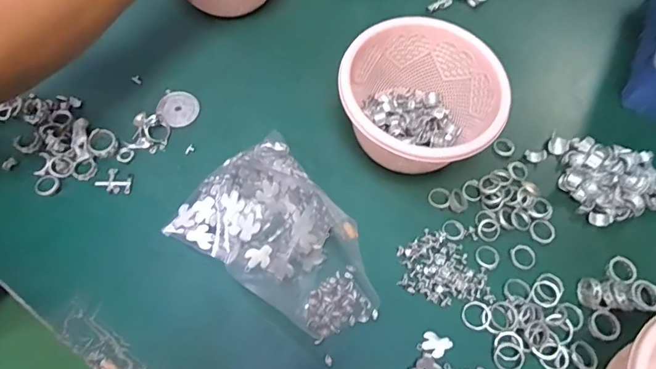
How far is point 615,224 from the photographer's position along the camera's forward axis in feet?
1.468

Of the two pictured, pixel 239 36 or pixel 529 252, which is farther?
pixel 239 36

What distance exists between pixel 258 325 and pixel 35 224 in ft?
0.736

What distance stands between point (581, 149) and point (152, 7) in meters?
0.488

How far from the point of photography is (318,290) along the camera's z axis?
1.300 feet

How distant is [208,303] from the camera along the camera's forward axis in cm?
39.3

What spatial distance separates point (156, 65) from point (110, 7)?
13.9 cm

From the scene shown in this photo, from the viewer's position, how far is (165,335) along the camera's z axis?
0.376 metres

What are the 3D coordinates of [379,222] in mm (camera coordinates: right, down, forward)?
(50, 37, 434)

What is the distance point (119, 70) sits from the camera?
0.481m

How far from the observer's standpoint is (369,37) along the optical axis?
16.50 inches

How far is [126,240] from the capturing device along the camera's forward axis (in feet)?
1.347

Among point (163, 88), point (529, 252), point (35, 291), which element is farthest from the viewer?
point (163, 88)

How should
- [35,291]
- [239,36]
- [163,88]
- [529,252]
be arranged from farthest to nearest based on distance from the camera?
[239,36], [163,88], [529,252], [35,291]

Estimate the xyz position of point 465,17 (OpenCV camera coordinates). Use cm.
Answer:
(17.0, -20.6, 55.5)

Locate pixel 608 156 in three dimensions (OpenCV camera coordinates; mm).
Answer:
(287, -29, 459)

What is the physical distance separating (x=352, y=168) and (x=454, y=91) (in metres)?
0.133

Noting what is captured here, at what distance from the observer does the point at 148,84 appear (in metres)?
0.481

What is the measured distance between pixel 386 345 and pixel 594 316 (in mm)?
191

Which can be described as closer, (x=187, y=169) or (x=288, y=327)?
(x=288, y=327)

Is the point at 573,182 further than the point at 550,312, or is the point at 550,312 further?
the point at 573,182

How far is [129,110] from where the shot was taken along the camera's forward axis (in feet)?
1.527

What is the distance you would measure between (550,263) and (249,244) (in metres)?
0.281
